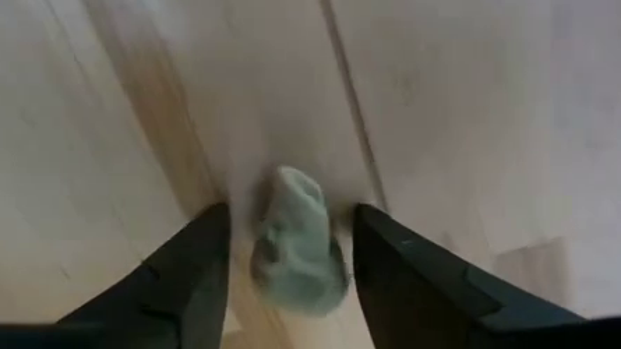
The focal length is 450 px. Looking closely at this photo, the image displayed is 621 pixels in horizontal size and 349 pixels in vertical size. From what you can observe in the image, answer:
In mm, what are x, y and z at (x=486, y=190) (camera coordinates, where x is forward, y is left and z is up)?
(113, -41, -4)

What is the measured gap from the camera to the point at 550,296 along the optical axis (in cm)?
13.2

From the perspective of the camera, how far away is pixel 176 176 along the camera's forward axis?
0.100 m

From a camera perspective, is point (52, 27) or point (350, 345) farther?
point (350, 345)

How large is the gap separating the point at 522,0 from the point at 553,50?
1.3cm

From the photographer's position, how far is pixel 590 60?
101 mm

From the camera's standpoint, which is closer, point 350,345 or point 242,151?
point 242,151

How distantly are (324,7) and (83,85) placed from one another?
5.1 cm

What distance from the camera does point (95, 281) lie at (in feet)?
0.360

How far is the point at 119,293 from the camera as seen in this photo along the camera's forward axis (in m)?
0.063

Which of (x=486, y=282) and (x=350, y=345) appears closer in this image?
(x=486, y=282)

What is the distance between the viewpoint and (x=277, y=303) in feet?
0.339

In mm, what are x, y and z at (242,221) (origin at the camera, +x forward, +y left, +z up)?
(107, 16, -11)

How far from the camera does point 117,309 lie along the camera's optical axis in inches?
2.32

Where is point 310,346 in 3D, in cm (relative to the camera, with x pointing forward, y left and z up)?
(13.0, 0.0, -4.8)

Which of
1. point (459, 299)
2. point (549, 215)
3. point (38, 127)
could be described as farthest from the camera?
point (549, 215)

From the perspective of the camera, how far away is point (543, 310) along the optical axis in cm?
6.7

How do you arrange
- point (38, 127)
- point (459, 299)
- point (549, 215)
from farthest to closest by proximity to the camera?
point (549, 215) > point (38, 127) > point (459, 299)

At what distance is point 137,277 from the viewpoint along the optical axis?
68 mm

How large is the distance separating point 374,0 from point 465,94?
2.9 centimetres

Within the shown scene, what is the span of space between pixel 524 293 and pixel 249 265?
0.057 metres

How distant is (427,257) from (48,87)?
80 mm
